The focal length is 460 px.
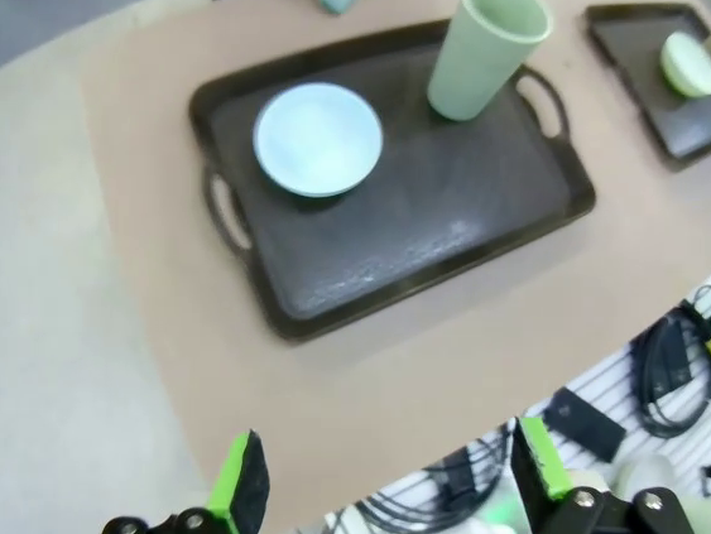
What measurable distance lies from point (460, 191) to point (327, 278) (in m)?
0.185

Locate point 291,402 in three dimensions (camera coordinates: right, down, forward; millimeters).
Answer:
(-60, 126, 411)

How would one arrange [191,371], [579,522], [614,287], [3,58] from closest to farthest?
[579,522], [191,371], [614,287], [3,58]

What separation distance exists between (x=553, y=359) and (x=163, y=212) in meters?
0.454

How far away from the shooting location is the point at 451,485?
1.753ft

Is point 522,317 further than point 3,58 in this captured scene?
No

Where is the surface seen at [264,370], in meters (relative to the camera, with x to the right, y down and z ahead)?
(-0.084, 0.095, 0.410)

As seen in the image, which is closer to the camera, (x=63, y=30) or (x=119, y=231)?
(x=119, y=231)

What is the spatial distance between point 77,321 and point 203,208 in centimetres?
91.0

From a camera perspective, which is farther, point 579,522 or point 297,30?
point 297,30

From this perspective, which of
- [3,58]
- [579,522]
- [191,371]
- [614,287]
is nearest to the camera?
[579,522]

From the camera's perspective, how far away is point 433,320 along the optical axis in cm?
46.9

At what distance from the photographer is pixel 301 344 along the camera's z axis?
425 mm

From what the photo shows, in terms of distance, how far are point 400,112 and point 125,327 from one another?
0.961 metres

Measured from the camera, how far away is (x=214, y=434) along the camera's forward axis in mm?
384

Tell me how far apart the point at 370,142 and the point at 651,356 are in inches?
21.95

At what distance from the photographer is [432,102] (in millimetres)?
511

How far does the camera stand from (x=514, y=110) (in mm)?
553

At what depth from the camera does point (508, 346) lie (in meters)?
0.485

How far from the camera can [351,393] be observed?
429mm

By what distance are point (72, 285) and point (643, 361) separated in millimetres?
1333

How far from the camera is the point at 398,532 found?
1.604 ft

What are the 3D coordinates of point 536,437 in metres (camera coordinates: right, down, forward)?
(0.051, 0.047, 0.116)
